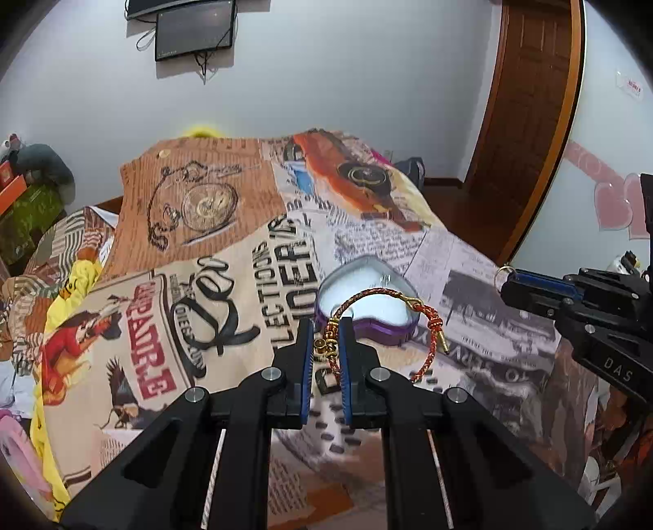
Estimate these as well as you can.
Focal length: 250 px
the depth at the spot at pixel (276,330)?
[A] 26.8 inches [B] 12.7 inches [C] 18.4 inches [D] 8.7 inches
[D] 8.7 inches

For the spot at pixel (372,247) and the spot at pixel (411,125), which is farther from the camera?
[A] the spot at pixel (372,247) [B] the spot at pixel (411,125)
[B] the spot at pixel (411,125)

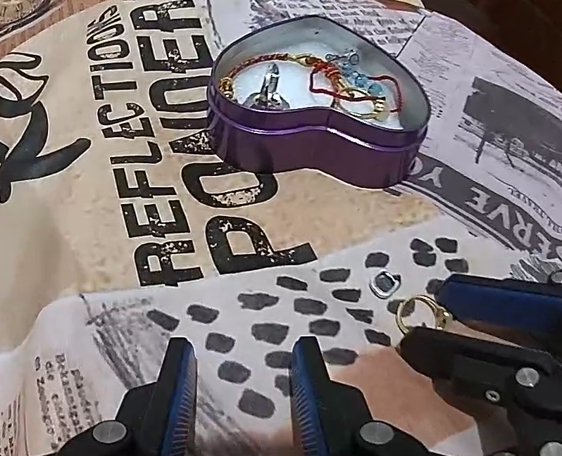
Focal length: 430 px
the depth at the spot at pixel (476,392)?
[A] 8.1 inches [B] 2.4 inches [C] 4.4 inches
[C] 4.4 inches

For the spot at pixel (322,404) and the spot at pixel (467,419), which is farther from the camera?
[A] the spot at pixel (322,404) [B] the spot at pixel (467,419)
[B] the spot at pixel (467,419)

